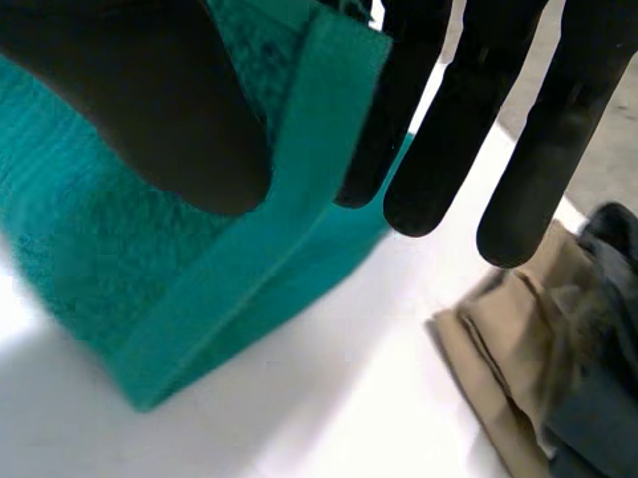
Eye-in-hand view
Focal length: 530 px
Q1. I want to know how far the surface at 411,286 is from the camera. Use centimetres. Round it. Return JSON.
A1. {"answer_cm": 32}

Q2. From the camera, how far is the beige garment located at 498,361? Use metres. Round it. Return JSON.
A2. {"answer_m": 0.27}

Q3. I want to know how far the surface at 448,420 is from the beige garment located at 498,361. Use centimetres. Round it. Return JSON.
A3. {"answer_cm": 4}

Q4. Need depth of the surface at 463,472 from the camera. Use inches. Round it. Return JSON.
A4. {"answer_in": 10}

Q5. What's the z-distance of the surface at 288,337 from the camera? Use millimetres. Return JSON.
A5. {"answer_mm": 246}

